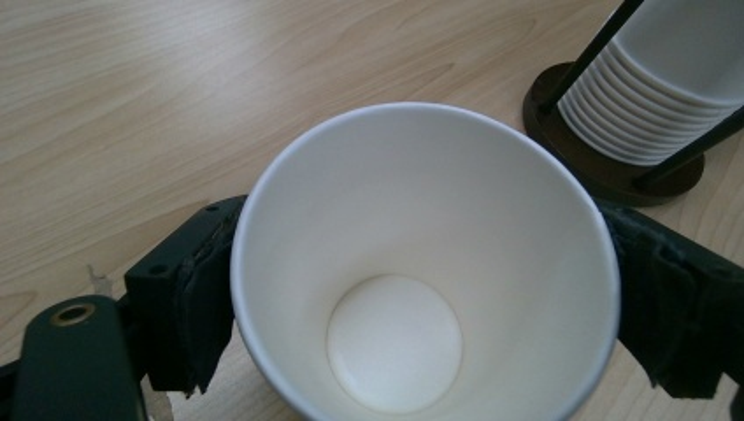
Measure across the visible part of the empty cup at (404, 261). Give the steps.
True size ≈ 7.6 cm
Edge pixels: (232, 261), (616, 261)
Size in the image = 616 − 232 = 384 px
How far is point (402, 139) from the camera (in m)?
0.095
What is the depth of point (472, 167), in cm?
9.6
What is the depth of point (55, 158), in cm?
17.5
